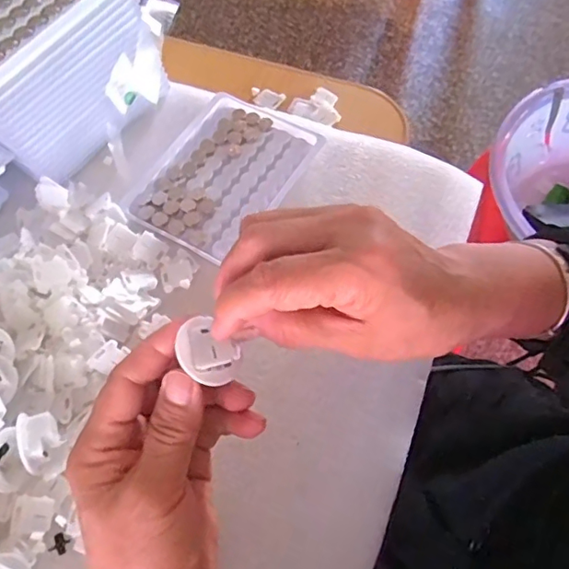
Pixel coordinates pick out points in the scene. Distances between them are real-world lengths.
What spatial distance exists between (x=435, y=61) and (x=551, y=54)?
32.7 cm

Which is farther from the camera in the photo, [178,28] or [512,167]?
[178,28]

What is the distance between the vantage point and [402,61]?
144.5 cm

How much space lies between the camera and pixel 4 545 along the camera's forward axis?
269mm

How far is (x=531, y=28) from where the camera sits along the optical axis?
1486 mm

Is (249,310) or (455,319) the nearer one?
(249,310)

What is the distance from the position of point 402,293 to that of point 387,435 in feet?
0.428

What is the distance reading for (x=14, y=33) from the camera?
30.7 centimetres

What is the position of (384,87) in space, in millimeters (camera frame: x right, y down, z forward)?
(276, -543, 1429)

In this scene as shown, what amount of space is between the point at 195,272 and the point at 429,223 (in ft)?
0.553

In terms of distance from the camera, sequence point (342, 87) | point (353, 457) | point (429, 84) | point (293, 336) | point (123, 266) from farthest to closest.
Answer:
point (429, 84), point (342, 87), point (123, 266), point (353, 457), point (293, 336)

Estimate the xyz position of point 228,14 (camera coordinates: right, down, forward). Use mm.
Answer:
(-166, -806, 1544)

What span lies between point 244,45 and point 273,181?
127.9cm

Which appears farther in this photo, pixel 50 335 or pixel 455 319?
pixel 50 335

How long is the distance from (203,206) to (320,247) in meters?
0.172

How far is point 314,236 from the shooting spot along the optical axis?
0.210 m

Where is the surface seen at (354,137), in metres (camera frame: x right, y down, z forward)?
(0.053, -0.111, 0.391)

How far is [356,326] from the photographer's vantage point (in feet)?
0.713

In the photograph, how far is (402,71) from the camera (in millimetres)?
1426

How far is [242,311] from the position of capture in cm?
21.0

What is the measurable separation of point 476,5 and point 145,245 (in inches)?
62.52

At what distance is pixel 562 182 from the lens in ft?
2.225

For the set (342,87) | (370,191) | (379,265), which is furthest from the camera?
(342,87)
